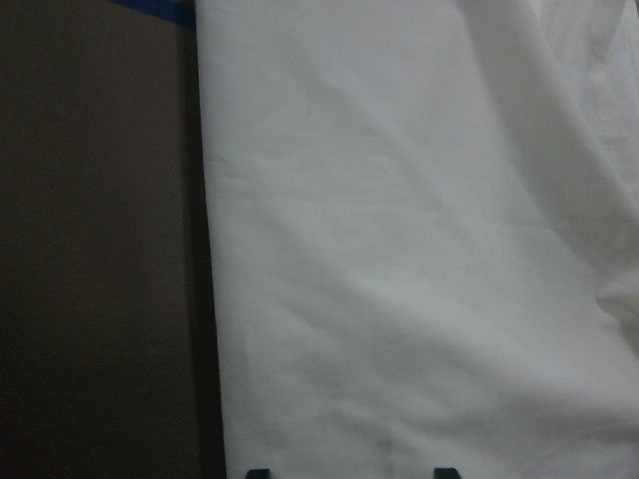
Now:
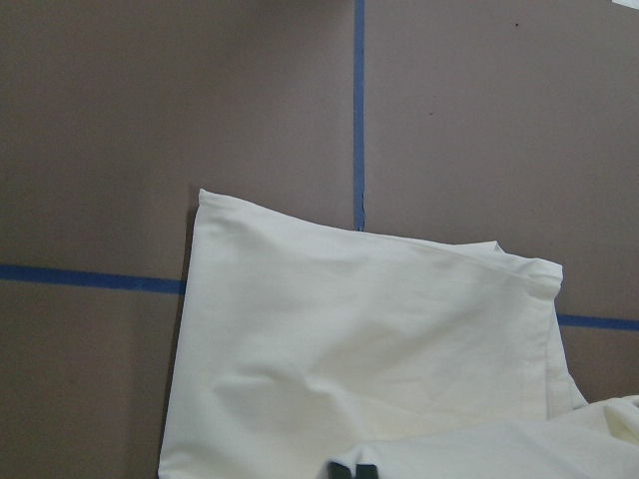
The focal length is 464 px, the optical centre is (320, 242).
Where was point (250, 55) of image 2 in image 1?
out of view
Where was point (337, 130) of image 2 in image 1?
out of view
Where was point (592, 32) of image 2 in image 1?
out of view
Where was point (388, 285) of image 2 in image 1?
out of view
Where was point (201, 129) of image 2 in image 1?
out of view
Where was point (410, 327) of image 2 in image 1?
out of view
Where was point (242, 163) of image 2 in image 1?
out of view
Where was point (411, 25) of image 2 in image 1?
out of view
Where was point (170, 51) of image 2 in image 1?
out of view
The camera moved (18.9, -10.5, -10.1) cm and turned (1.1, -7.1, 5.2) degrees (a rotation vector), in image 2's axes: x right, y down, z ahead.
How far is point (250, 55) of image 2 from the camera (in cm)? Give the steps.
In image 1: out of view, so can't triangulate
Estimated depth ~ 40.7 cm
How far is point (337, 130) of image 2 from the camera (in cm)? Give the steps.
In image 1: out of view, so can't triangulate
Estimated depth ~ 41.0 cm
